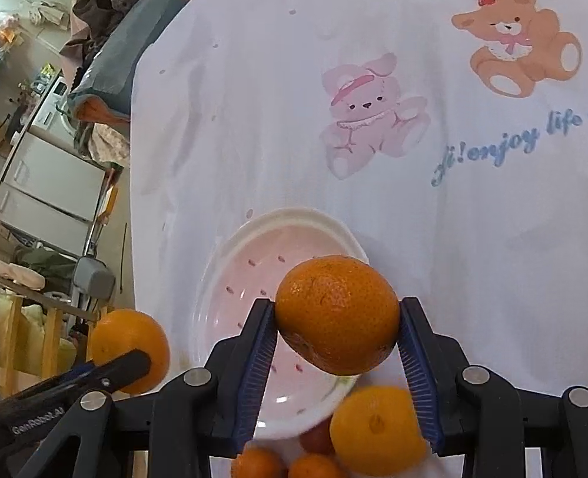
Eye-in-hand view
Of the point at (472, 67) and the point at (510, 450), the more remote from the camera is the point at (472, 67).
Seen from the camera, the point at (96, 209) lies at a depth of 2.387 m.
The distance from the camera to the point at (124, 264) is 1.807 m.
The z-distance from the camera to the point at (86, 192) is 2.365 m.
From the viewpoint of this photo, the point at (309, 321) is 0.108 m away.
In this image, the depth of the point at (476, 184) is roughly 0.227 m.
